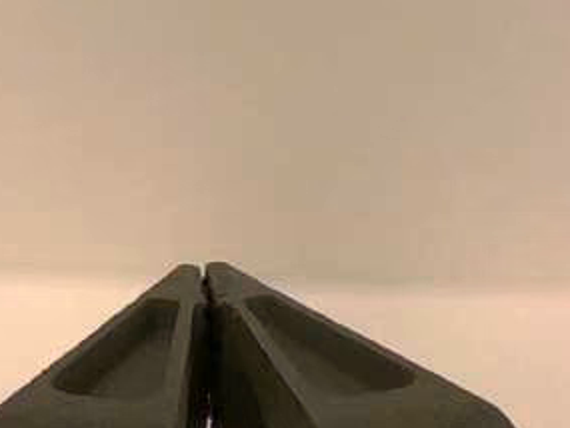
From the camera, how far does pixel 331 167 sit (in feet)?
2.103

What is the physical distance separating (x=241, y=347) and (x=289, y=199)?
1.795ft

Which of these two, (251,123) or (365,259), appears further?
(365,259)

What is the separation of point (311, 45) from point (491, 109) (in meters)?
0.137

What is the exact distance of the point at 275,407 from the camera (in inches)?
3.69

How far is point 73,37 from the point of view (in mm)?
574

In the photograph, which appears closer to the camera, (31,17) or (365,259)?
(31,17)

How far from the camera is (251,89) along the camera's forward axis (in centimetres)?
60.2

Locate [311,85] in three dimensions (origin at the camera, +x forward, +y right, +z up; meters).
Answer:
(0.603, 0.016, 0.092)

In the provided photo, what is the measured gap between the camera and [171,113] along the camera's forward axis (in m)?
0.610

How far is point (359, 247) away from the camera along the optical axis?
2.244ft

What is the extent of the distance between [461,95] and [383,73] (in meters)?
0.057

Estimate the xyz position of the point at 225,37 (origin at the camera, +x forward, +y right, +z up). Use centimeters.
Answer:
(57.9, -4.2, 12.2)

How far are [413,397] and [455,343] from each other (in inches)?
22.74

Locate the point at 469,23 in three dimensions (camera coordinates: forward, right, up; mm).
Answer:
(584, 121, 129)

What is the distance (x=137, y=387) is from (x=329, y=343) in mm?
26

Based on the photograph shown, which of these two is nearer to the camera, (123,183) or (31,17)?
(31,17)

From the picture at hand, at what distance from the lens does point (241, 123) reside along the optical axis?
616 millimetres

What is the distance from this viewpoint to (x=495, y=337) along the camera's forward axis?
66.1 centimetres

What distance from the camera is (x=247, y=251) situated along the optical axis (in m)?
0.683

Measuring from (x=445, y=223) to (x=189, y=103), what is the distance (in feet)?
0.713
